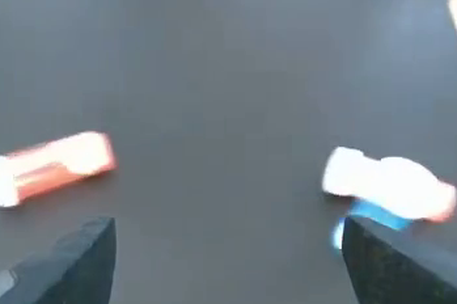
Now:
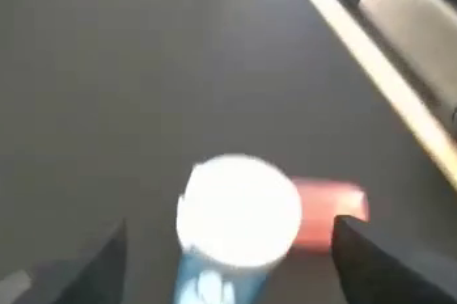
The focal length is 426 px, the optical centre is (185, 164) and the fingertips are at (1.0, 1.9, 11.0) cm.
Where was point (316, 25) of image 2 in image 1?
[455, 52]
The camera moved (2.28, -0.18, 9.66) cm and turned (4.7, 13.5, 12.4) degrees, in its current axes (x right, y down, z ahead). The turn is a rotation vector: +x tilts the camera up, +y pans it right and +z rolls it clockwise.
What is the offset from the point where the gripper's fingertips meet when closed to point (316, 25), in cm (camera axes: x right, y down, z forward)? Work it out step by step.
In image 1: (455, 52)
Lens distortion: small
Corrected for the turn = (455, 52) rotated by (-4.7, -13.5, -12.4) degrees = (305, 59)
Disparity in y = 59 - 25 = 34 px
Pixels from centre = 59 - 164 = -105 px
Depth = (focal length * move down - pixels from centre * move ahead) / disparity = (426 * (-0.18) - (-105) * 9.66) / 34 = (-76.68 - (-1014.3)) / 34 = 937.62 / 34 = 27.6 cm
Right of the camera = (x - centre x) * depth / focal length = (316 - 185) * 27.6 / 426 = 8.5 cm
Down from the camera = (y - centre y) * depth / focal length = (25 - 164) * 27.6 / 426 = -9.0 cm
From the fingertips = (right, down, depth) - fingertips = (8.5, -9.0, 27.6) - (1.0, 1.9, 11.0) = (7.5, -10.9, 16.6) cm
Is that point where the fingertips would close? no
